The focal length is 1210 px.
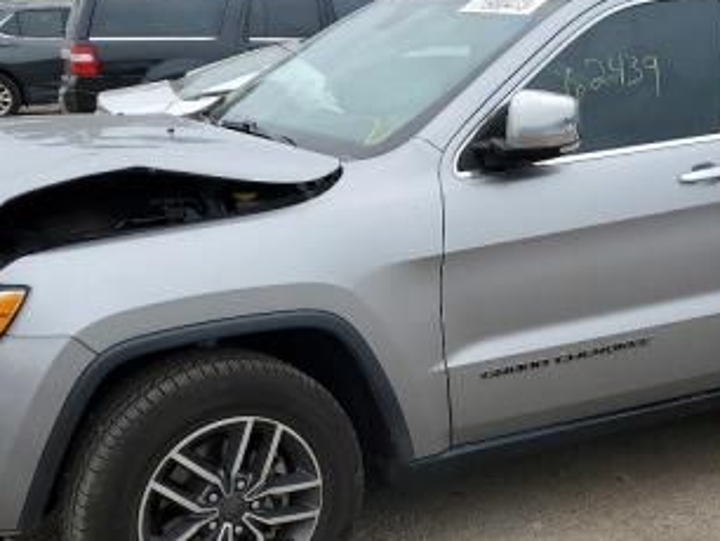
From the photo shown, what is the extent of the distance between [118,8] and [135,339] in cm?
1008

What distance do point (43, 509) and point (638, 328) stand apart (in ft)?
6.12

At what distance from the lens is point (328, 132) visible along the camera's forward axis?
390 centimetres

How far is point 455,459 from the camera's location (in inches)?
144

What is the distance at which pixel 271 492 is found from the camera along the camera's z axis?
3342mm

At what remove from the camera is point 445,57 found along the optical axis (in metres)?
3.93

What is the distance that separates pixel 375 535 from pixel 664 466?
1.23 meters

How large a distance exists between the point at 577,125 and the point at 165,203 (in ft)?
4.16

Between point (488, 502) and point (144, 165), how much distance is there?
182 cm

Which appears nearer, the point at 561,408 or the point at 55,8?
the point at 561,408

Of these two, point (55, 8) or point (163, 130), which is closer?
point (163, 130)

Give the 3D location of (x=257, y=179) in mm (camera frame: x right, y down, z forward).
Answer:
(-274, -243, 3320)

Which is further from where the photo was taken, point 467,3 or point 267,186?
point 467,3

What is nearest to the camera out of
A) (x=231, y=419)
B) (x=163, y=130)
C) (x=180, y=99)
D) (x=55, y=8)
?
(x=231, y=419)

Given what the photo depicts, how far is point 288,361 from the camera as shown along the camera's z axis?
3.61 m

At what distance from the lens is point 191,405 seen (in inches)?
126

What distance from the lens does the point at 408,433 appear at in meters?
3.55

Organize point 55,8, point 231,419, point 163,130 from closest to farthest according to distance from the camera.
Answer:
point 231,419 → point 163,130 → point 55,8

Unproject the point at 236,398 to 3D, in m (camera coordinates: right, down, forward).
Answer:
(-0.33, 0.34, 3.24)

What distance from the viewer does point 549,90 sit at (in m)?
3.74

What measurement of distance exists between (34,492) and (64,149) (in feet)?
3.30

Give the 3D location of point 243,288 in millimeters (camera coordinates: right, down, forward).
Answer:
(-307, 48, 3248)

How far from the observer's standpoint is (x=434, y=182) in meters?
3.51
